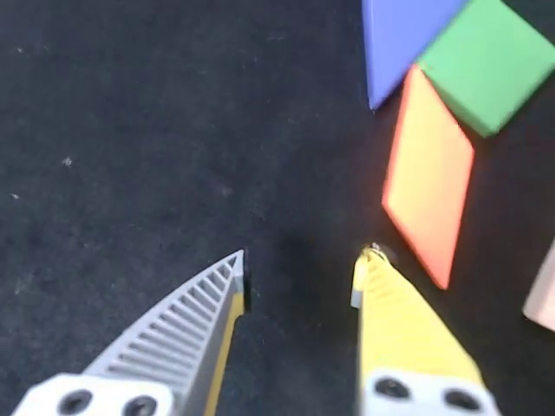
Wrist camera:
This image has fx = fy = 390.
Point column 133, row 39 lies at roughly 14 cm from the camera.
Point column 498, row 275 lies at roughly 14 cm from the camera.
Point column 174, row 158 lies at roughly 14 cm from the camera.
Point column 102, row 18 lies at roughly 15 cm from the camera.
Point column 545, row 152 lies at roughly 14 cm from the camera.
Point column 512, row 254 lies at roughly 14 cm from the camera.
